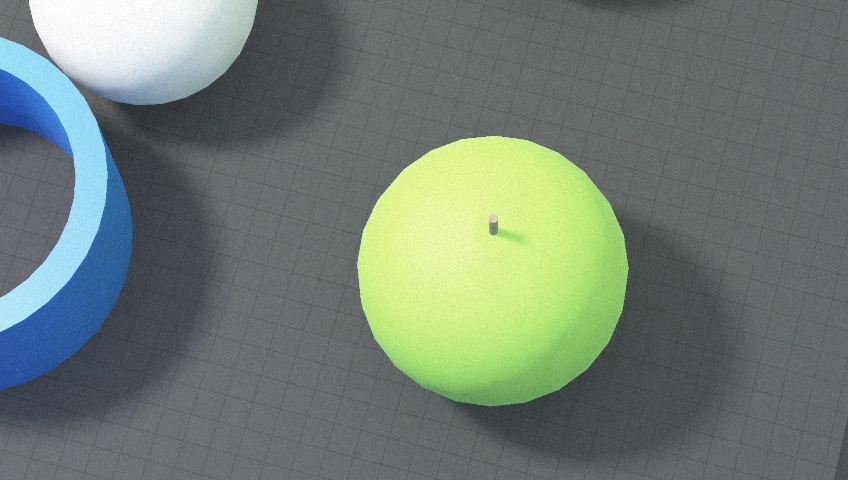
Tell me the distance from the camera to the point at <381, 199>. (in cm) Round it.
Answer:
63 centimetres
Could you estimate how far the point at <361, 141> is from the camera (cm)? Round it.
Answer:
69 centimetres
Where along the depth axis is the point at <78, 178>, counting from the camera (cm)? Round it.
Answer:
63 centimetres
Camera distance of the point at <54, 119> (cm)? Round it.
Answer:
66 centimetres
